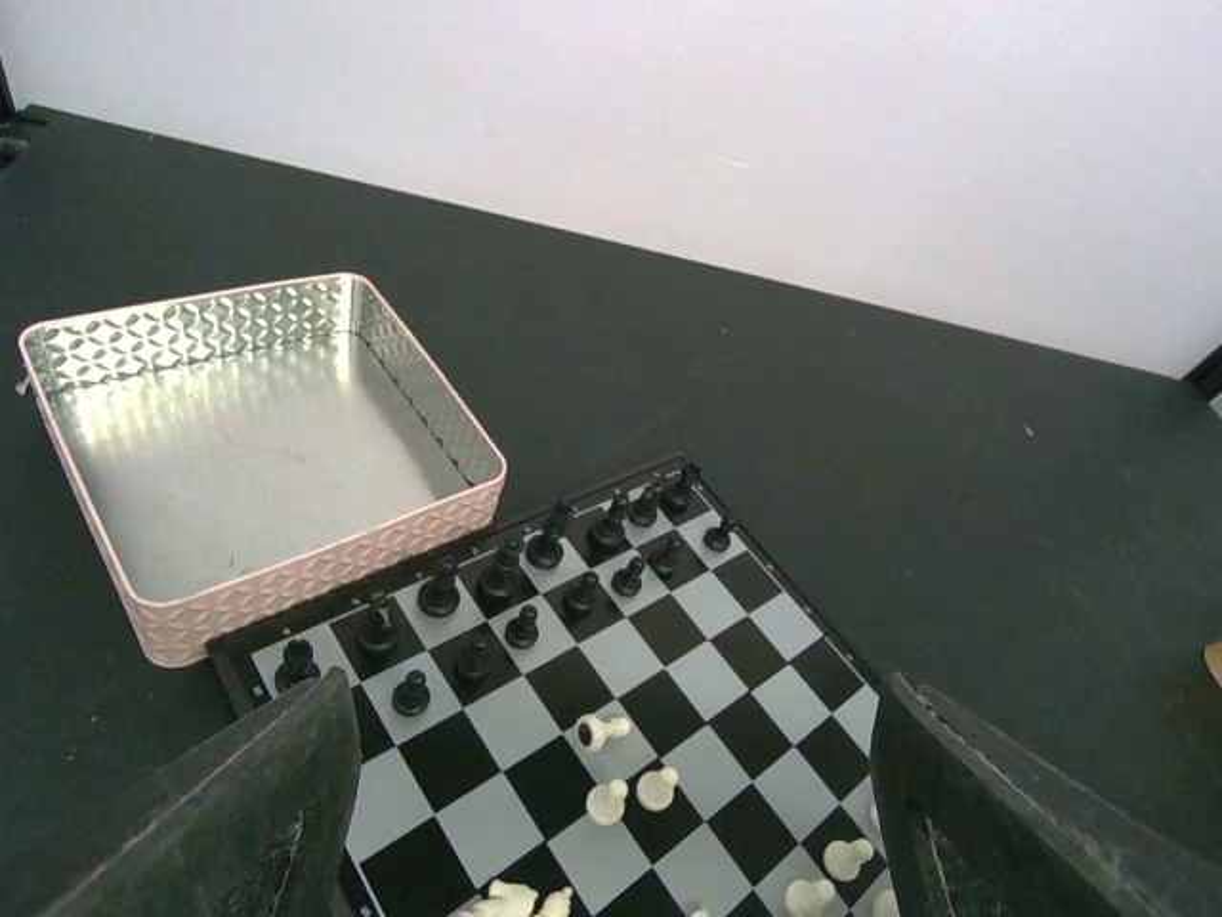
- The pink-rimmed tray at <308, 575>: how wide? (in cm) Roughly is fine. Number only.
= 18
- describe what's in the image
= A gripper's view of a dark table with an open pink metal tin next to a chessboard, where black pieces are lined up along the far side and white pieces are scattered, one lying on its side.
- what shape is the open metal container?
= square with rounded corners
